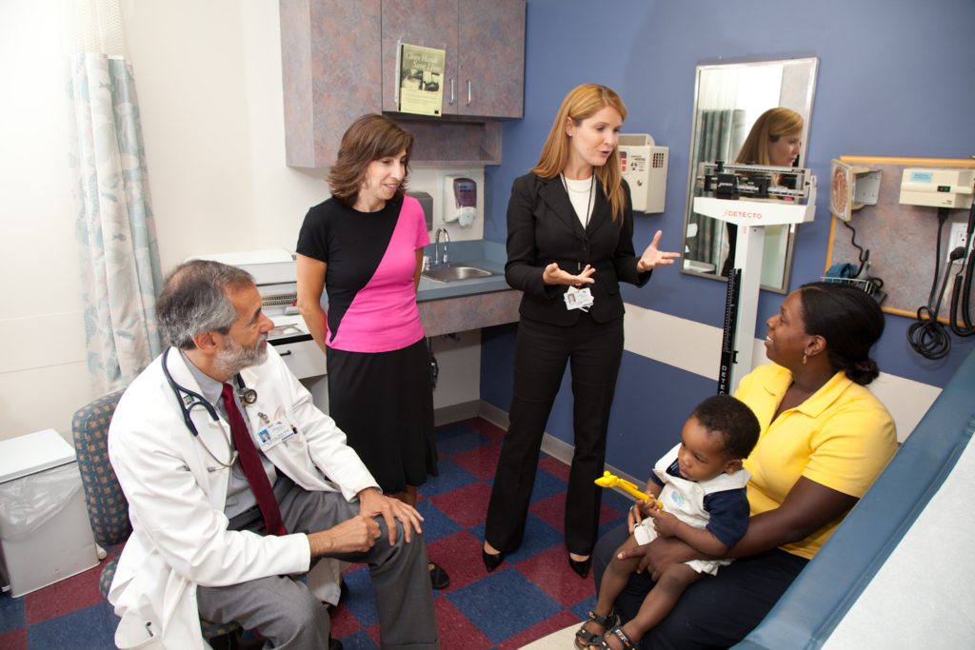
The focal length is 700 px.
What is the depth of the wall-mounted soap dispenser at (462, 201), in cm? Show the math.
Edge pixels: (460, 175), (460, 227)
Real span ~ 27.8 cm
Span in the image = 227 - 175 = 52 px
Depth = focal length * real span / span in the image = 700 * 27.8 / 52 = 374.2 cm
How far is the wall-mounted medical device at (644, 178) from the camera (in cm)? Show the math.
Edge pixels: (644, 133), (644, 214)
Real span ~ 33.3 cm
Span in the image = 214 - 133 = 81 px
Depth = focal length * real span / span in the image = 700 * 33.3 / 81 = 287.8 cm
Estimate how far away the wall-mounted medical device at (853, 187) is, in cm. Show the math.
Edge pixels: (847, 163), (847, 222)
Real span ~ 19.0 cm
Span in the image = 222 - 163 = 59 px
Depth = focal length * real span / span in the image = 700 * 19.0 / 59 = 225.4 cm
